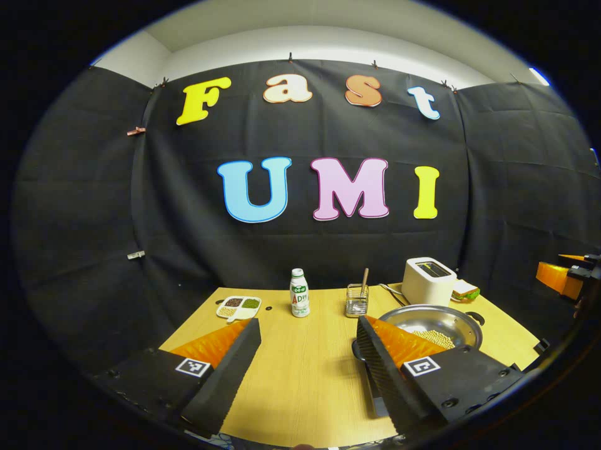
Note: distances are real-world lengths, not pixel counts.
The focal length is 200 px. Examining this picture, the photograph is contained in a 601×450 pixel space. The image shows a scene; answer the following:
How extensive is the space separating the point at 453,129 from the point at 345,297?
1213 millimetres

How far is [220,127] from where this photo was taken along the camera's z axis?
2.601ft

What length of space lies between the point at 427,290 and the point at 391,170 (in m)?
0.624

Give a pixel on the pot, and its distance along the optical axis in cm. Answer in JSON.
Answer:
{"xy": [433, 325], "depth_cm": 40.3}

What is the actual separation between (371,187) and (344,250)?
35.1 centimetres

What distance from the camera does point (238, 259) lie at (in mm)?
880

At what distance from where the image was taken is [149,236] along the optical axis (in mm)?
799

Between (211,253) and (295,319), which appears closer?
(295,319)

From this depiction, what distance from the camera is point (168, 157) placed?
791 mm

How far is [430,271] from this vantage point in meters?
0.570

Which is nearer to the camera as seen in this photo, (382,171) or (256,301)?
(256,301)

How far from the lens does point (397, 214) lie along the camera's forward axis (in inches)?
34.50

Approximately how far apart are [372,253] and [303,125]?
2.458 ft

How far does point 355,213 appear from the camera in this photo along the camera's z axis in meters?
0.886

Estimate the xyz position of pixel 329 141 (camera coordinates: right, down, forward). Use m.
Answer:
(0.127, -0.423, 0.816)

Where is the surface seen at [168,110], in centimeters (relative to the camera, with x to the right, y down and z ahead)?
(-74.3, -73.0, 75.3)

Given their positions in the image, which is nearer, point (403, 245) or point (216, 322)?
point (216, 322)

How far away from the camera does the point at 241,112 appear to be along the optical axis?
0.785 m
